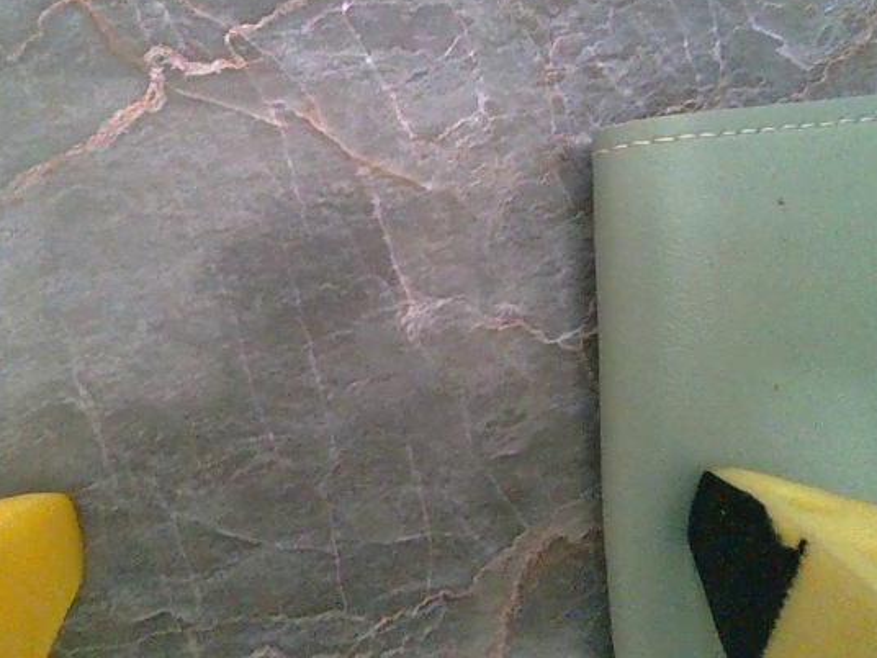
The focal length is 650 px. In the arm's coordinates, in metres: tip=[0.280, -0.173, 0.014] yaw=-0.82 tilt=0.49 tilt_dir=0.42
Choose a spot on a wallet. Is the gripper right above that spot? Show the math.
Wallet: pixel (748, 225)
Where the gripper would land: (373, 491)
Offset right in the picture ≈ 0.052 m
Offset up in the picture ≈ 0.039 m
Picture right, in the arm's axes = (cos(yaw), sin(yaw)) = (cos(-0.82), sin(-0.82)) = (0.682, -0.731)
Picture up, in the arm's axes = (-sin(yaw), cos(yaw)) = (0.731, 0.682)
Move = offset right × picture right + offset up × picture up = 0.052 × (0.682, -0.731) + 0.039 × (0.731, 0.682) = (0.064, -0.011) m
New position = tip + move = (0.280, -0.173) + (0.064, -0.011) = (0.344, -0.184) m
Length of the move = √(0.064² + (-0.011)²) = 0.065 m
Lined up (within 0.02 m)? 0.065 ≥ 0.02, so no
